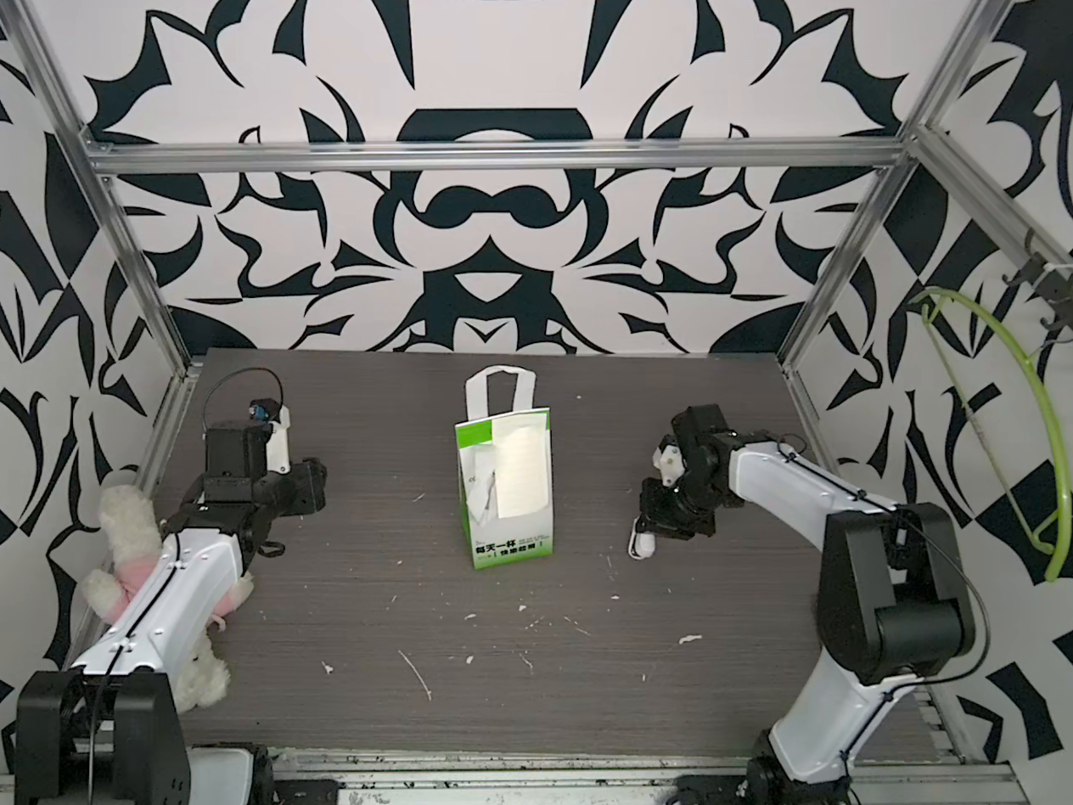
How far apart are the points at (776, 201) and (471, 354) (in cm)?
58.1
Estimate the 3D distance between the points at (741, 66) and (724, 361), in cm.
53.3
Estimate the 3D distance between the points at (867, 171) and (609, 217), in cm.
38.9
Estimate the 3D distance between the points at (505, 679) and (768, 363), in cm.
81.6
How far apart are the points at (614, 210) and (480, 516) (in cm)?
56.6
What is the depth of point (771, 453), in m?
0.670
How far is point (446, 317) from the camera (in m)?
1.210
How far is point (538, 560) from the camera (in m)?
0.943
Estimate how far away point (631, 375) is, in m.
1.235
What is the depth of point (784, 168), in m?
0.991
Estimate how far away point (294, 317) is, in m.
1.195
